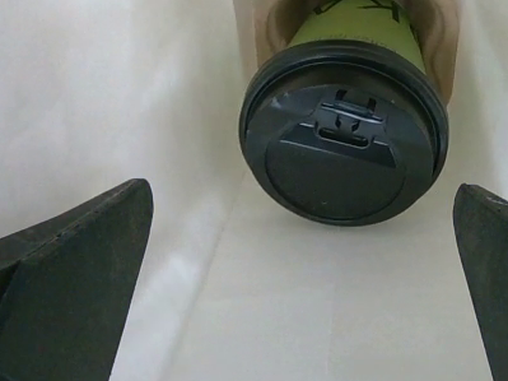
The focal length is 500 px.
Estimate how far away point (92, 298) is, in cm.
10.8
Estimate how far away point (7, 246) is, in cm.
9.2
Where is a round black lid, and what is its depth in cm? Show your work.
Position in the image: (345, 124)
Opposite edges: (241, 133), (447, 133)
Size in the image = 447 - 241 = 206 px
Actual size ≈ 9.0 cm
Depth = focal length * actual size / size in the image = 500 * 9.0 / 206 = 21.8 cm
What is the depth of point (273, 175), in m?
0.230
